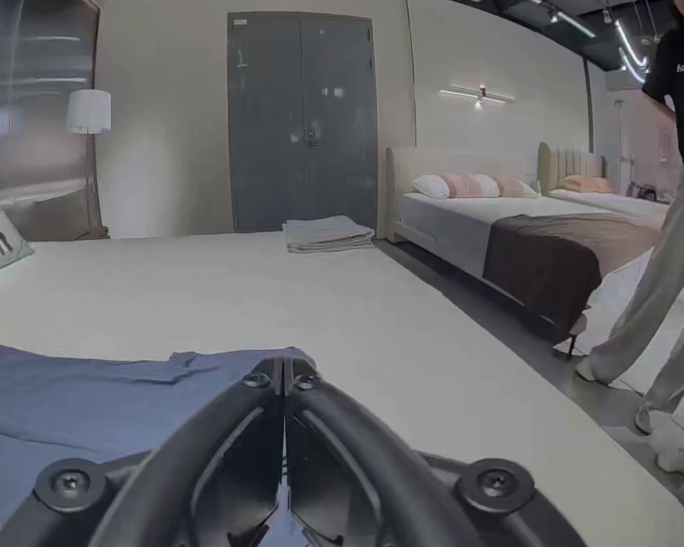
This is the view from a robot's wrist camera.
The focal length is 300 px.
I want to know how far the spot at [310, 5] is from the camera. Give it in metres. Roughly 2.17 meters.
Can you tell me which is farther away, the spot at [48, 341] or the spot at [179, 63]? The spot at [179, 63].
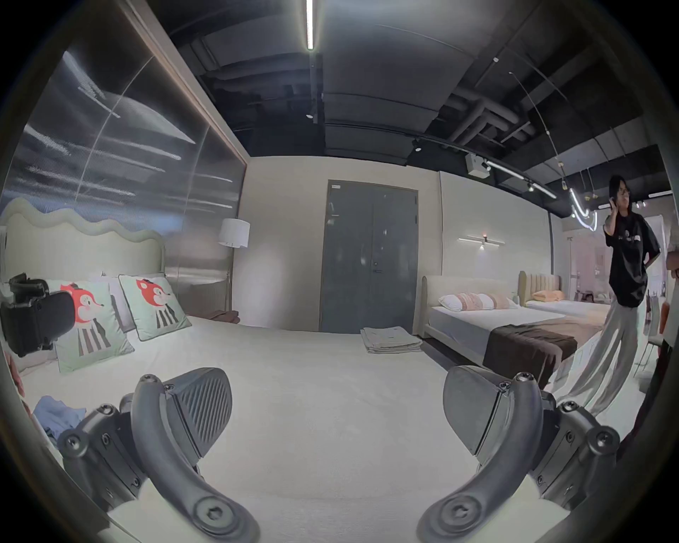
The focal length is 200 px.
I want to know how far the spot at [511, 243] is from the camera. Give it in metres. Roughly 3.01 meters.
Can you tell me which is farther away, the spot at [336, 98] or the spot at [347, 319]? The spot at [347, 319].
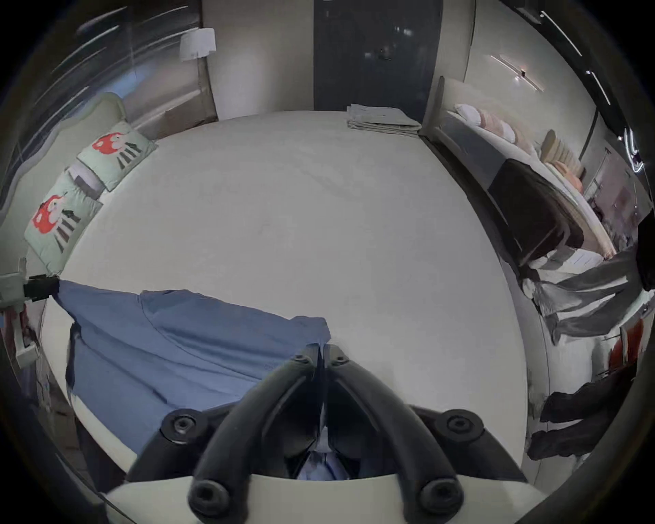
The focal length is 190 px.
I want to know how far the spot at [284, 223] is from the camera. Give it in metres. Roughly 0.35 meters.
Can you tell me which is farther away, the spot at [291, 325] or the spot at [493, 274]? The spot at [493, 274].
